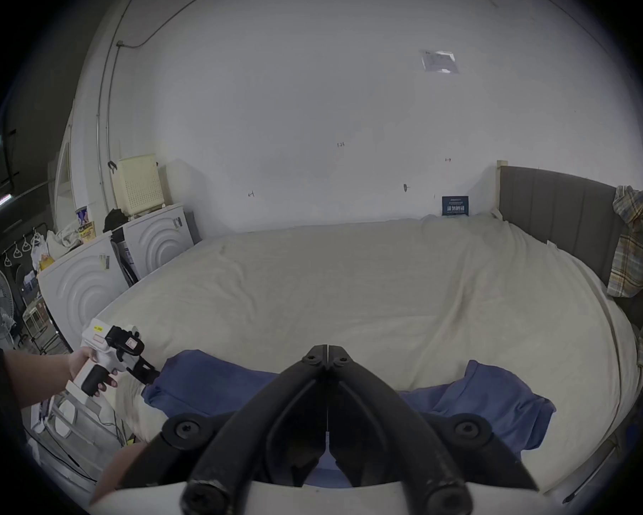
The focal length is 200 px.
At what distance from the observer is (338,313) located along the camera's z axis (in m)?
0.440

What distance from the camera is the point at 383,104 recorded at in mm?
873

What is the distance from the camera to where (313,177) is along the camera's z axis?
3.766 feet

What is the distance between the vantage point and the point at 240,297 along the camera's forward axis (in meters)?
0.554

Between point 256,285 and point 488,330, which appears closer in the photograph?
point 488,330

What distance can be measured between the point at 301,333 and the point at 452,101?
1337 mm

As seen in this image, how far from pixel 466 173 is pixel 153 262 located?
79.85 inches

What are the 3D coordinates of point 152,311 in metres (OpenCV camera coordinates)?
(-0.604, 0.189, 0.539)

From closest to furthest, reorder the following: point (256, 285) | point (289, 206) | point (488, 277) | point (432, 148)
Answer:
point (488, 277)
point (256, 285)
point (432, 148)
point (289, 206)

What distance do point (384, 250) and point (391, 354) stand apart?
1.450ft

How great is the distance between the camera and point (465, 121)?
780 millimetres

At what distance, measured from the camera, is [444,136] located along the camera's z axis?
0.858 m

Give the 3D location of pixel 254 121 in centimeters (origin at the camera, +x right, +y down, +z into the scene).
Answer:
(-43.7, -87.4, 106.6)

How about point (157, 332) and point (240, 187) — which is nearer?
point (157, 332)

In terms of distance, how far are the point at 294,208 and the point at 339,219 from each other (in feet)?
0.963

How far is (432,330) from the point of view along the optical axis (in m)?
0.336

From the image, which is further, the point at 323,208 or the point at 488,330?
the point at 323,208

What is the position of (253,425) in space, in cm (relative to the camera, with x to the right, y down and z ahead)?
(-2.1, 5.0, 4.5)

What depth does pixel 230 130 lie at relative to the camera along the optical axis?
3.674 feet

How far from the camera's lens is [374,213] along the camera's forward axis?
1.148 metres

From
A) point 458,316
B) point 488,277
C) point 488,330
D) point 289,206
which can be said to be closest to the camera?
point 488,330

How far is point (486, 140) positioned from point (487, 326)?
1.146m

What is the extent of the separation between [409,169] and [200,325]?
3.888 ft
